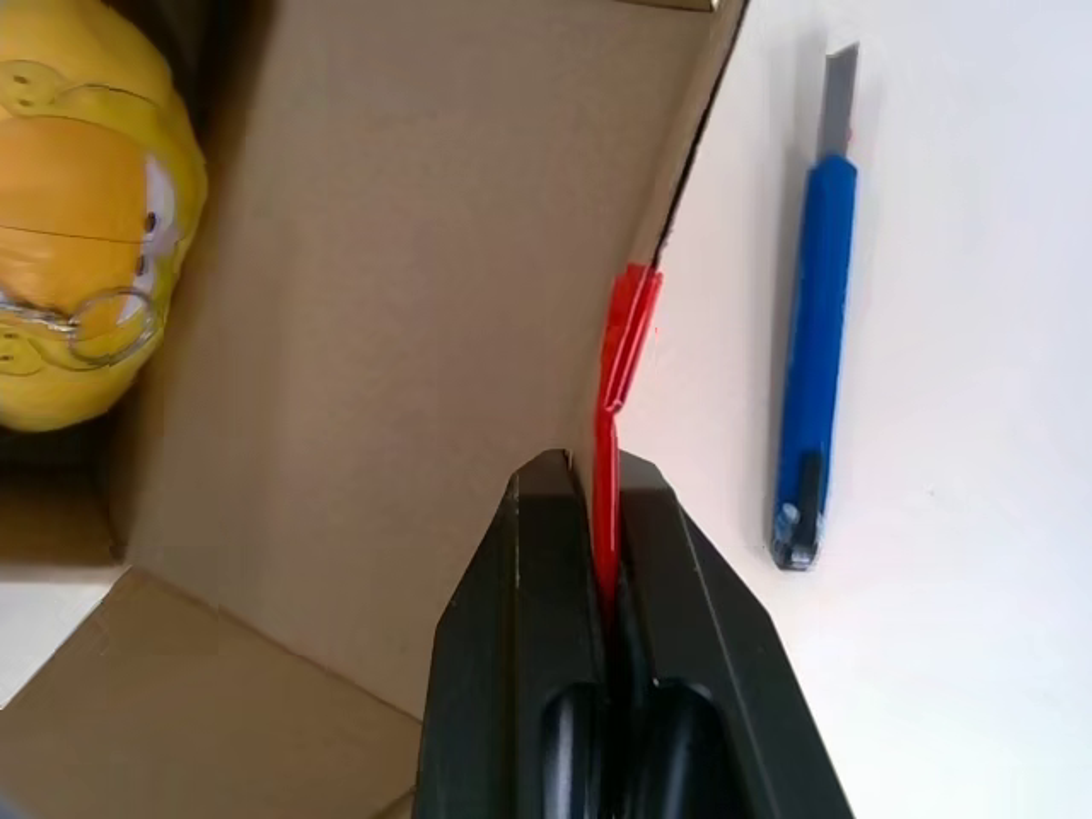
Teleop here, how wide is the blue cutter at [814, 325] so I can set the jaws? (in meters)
Approximately 0.015 meters.
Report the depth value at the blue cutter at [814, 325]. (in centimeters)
20.5 centimeters from the camera.
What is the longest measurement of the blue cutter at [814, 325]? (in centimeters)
Estimated 16.4 centimeters.
